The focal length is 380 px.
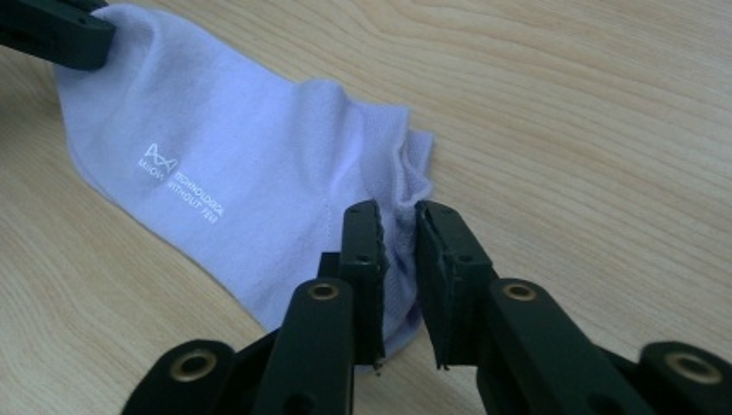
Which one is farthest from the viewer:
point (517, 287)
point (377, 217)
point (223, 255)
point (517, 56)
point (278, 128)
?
point (517, 56)

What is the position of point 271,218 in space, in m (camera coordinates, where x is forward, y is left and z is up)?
(0.121, 0.030, -0.004)

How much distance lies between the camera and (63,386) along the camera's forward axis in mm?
124

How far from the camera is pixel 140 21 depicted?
0.15 metres

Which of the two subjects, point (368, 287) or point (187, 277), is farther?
point (187, 277)

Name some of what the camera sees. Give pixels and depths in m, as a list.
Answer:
- worktop (586,111): 0.153 m
- sock (259,163): 0.138 m

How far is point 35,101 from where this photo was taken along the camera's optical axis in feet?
0.58

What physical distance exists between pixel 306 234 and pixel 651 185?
12.7 centimetres

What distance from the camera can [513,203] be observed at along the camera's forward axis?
0.454 feet

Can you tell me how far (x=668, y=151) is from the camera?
14.2 cm

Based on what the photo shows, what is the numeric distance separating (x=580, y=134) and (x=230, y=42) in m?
0.16

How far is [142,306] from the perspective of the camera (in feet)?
0.44

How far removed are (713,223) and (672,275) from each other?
26 mm

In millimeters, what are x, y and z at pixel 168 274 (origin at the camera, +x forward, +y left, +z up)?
(137, 72, -25)

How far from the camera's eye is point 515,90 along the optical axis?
15.9cm

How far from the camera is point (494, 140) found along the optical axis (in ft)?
0.49

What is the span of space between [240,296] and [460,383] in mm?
72

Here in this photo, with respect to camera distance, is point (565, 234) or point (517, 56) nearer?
point (565, 234)
